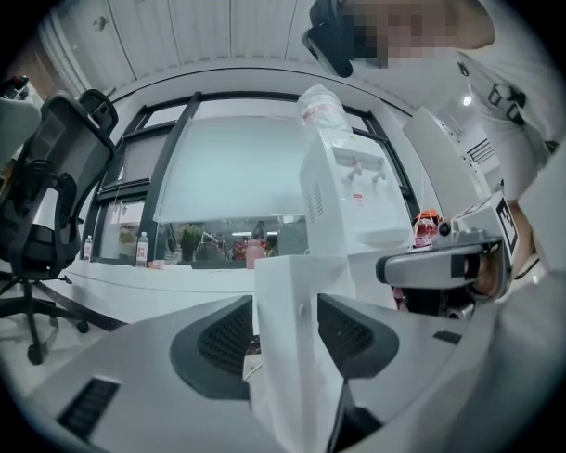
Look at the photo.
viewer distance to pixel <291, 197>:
44 in
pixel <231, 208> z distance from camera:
41 in
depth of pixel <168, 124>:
43 in
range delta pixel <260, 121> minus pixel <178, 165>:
11 in
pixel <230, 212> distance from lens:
40 in
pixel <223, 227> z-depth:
39 in
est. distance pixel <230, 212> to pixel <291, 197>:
20 in
